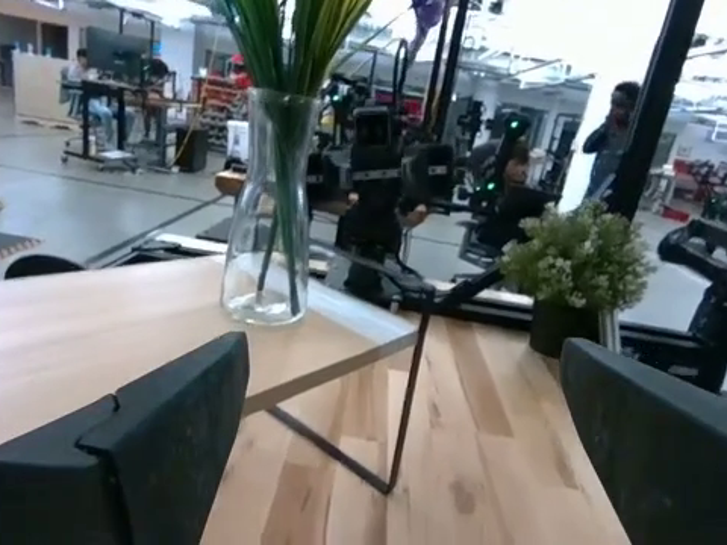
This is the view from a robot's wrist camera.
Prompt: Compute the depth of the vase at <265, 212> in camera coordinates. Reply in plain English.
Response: Roughly 1.0 feet from the viewpoint.

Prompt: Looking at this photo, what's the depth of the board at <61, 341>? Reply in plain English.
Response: About 0.8 feet.

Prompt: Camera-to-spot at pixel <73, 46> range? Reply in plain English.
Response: I'd estimate 15.4 feet.

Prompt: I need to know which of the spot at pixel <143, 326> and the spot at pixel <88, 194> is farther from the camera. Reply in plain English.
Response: The spot at pixel <88, 194>, by depth.

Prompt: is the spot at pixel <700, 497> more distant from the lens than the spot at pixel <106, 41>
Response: Nope

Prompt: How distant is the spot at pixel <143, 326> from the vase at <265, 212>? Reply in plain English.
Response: Estimated: 0.3 feet.

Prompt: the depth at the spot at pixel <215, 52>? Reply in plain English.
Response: 16.6 feet.

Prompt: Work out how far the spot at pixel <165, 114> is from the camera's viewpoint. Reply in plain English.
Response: It's 17.1 feet away.

